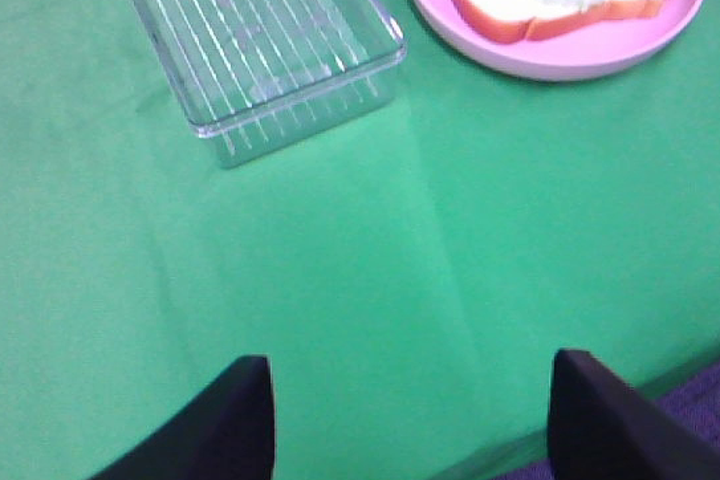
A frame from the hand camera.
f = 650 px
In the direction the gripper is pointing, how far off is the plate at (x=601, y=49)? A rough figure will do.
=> The plate at (x=601, y=49) is 0.36 m ahead.
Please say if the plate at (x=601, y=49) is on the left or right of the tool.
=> That's right.
